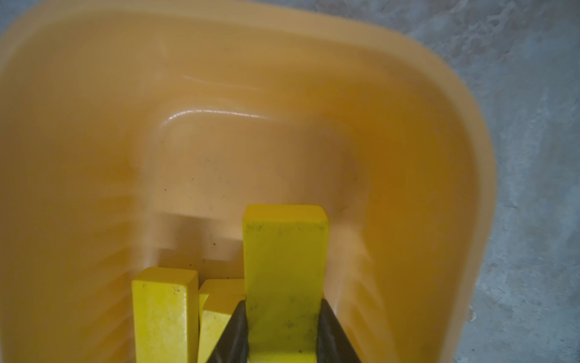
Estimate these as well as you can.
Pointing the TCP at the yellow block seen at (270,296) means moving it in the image up.
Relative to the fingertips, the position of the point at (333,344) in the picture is lower.
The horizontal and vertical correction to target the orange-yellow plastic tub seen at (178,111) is 60 mm left and 74 mm up.
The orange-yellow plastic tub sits 115 mm from the camera.
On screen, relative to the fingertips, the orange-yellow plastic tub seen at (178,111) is higher.
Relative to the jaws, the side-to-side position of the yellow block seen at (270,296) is 5 mm left.
